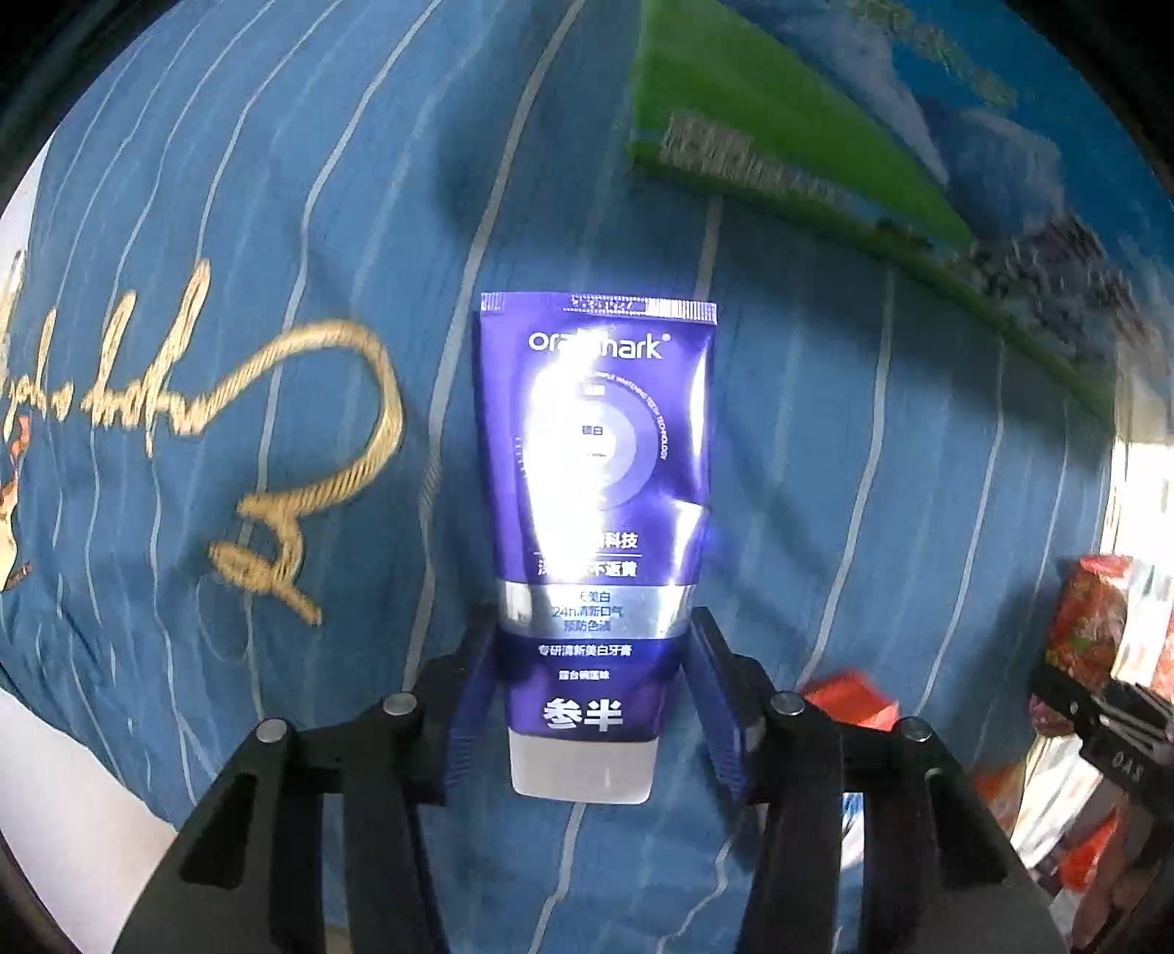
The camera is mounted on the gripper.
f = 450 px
Q1. Please work out how wide the purple toothpaste tube is. (in centimetres)
A1. 4.5cm

